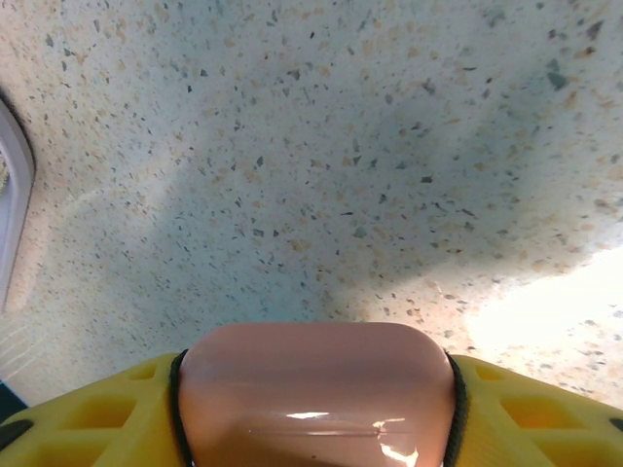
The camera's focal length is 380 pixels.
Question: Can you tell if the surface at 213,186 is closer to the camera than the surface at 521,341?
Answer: no

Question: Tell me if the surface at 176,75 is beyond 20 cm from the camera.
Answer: no

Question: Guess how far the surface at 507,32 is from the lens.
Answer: approximately 7.6 cm

